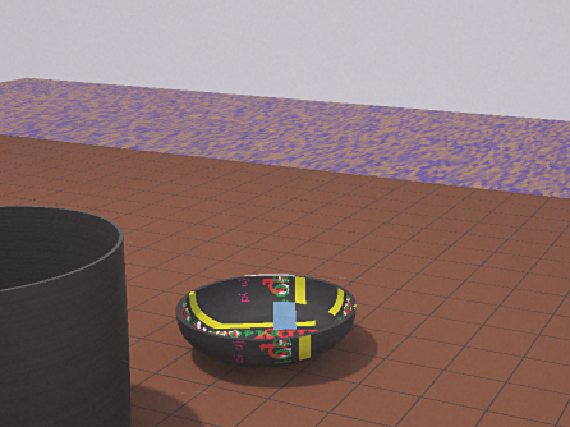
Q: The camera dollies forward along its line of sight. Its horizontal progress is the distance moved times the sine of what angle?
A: About 74 deg
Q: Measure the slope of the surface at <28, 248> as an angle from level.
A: About 90 deg
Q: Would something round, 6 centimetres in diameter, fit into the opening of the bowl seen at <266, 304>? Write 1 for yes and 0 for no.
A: 1
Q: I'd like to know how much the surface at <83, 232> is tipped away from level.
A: About 90 deg
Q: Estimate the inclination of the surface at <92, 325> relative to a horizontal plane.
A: About 90 deg
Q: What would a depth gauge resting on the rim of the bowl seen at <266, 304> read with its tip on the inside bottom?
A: About 2 centimetres
